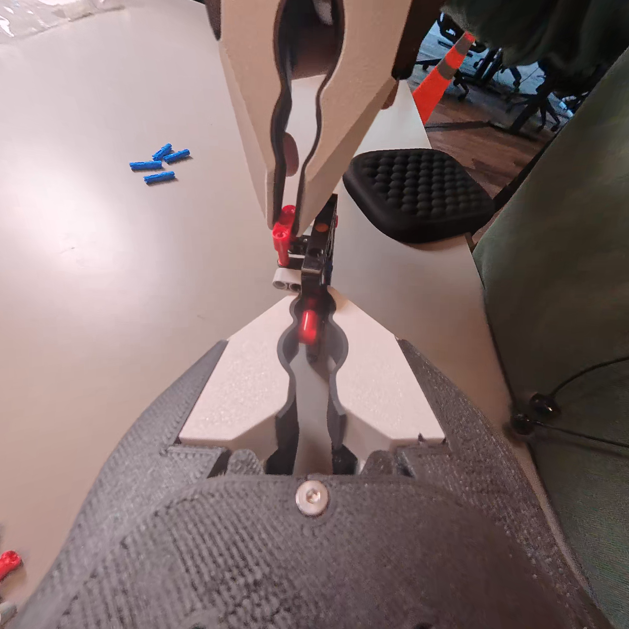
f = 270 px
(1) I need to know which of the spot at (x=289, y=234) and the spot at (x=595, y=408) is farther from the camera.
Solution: spot at (x=595, y=408)
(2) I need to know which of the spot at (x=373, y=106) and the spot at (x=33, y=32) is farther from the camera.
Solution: spot at (x=33, y=32)
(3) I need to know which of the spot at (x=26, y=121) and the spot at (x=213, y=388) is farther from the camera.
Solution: spot at (x=26, y=121)
